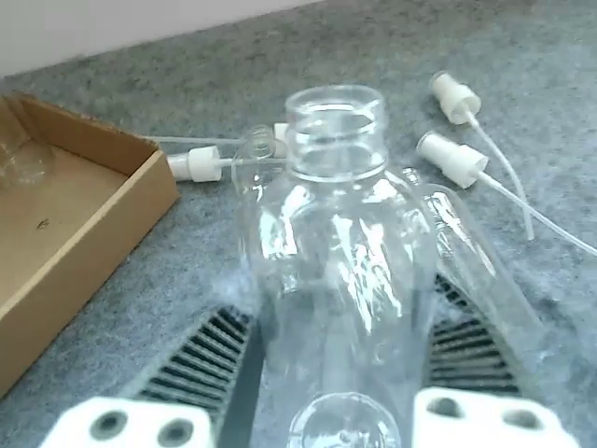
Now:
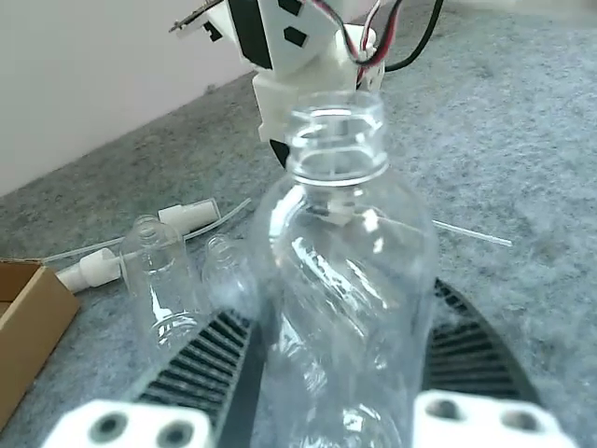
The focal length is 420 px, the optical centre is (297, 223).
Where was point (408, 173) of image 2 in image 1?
[548, 166]
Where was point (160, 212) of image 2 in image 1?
[276, 126]
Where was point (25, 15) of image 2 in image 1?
out of view
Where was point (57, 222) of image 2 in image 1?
[164, 98]
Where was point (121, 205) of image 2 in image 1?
[231, 101]
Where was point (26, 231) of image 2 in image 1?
[133, 98]
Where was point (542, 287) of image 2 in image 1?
out of view
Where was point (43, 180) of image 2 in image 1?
[155, 46]
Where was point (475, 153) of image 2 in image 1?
out of view
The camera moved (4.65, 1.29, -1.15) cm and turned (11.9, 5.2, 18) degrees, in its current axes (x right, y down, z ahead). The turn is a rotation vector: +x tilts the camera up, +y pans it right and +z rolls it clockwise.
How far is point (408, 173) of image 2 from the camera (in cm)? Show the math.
Match in image 1: (548, 166)
Lens distortion: small
Corrected for the turn = (548, 166) rotated by (-11.9, -5.2, -18) degrees = (480, 189)
Shift in x = 480 - 408 = 72 px
Pixels from centre = 480 - 297 = 183 px
Depth = (focal length * move right - pixels from centre * move ahead) / shift = (420 * 4.65 - 183 * (-1.15)) / 72 = (1953 - (-210.45)) / 72 = 2163.45 / 72 = 30.0 cm
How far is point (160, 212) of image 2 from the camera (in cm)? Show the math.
Match in image 1: (276, 126)
Lens distortion: small
Corrected for the turn = (276, 126) rotated by (-11.9, -5.2, -18) degrees = (224, 230)
Shift in x = 224 - 160 = 64 px
Pixels from centre = 224 - 297 = -73 px
Depth = (focal length * move right - pixels from centre * move ahead) / shift = (420 * 4.65 - (-73) * (-1.15)) / 64 = (1953 - 83.95) / 64 = 1869.05 / 64 = 29.2 cm
